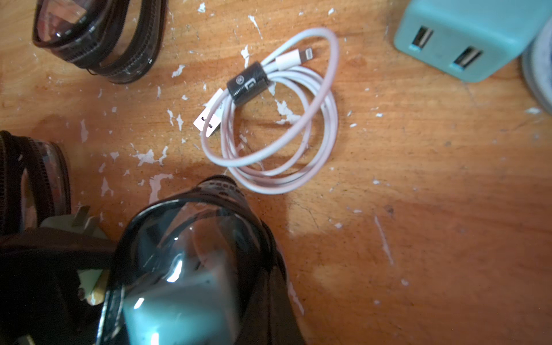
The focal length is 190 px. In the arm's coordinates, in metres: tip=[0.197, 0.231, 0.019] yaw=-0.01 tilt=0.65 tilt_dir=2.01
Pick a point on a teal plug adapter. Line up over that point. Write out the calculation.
Teal plug adapter: at (466, 37)
Spot straight below the gripper: (276, 271)
Gap right in the image ≈ 0.078 m
Gap up in the image ≈ 0.092 m
Image right, in the arm's axes = (cos(yaw), sin(yaw)) = (cos(-0.01), sin(-0.01)) = (1.000, -0.010)
Image up, in the arm's axes = (-sin(yaw), cos(yaw)) = (0.010, 1.000)
Move = gap right × image right + gap up × image up = 0.078 × (1.000, -0.010) + 0.092 × (0.010, 1.000) = (0.079, 0.091) m
New position = tip + move = (0.197, 0.231) + (0.079, 0.091) = (0.276, 0.322) m
Distance to move = √(0.079² + 0.091²) = 0.121 m
Lined up already (within 0.02 m)? 0.121 ≥ 0.02, so no
